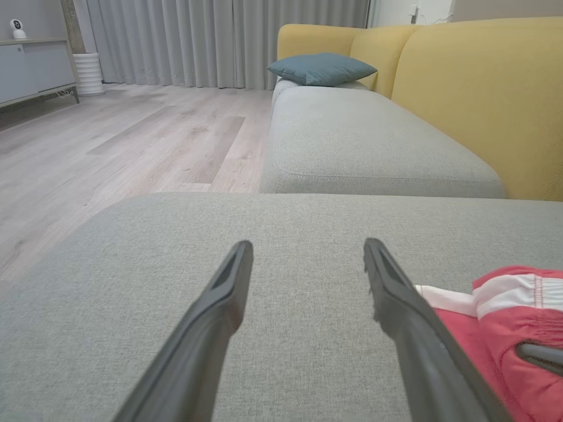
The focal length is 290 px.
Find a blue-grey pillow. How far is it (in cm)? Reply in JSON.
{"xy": [326, 69], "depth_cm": 153.7}
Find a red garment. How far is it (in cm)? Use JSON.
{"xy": [524, 306], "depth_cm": 17.3}
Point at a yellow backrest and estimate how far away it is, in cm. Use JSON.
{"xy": [550, 91], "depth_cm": 58.1}
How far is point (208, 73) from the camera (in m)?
3.329
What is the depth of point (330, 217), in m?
0.374
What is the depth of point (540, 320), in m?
0.166
